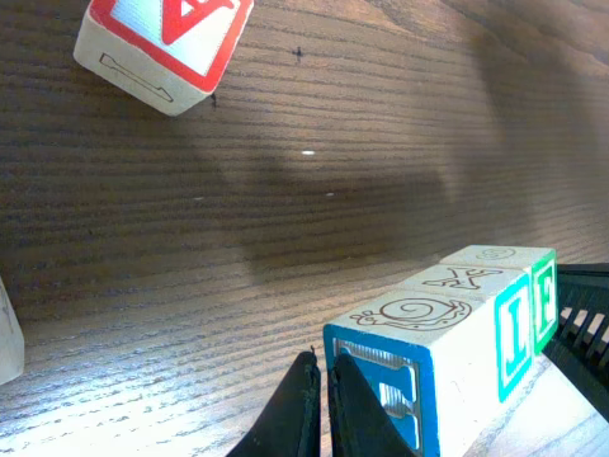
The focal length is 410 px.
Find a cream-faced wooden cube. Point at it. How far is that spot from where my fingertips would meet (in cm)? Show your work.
Where the fingertips would meet: pixel (322, 374), depth ~ 9.5 cm
Cream-faced wooden cube: pixel (155, 45), depth ~ 9.0 cm
Ahead = object depth - fingertip depth = 9.0 - 9.5 = -0.5 cm
Right of the fingertips ~ -3.7 cm
Down from the fingertips ~ -7.4 cm
Distance = sqrt(ahead**2 + right**2 + down**2) = sqrt((-0.5)**2 + (-3.7)**2 + (-7.4)**2) = 8.3 cm
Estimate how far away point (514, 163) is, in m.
0.23
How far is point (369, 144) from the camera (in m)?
0.17
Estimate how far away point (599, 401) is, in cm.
14.7
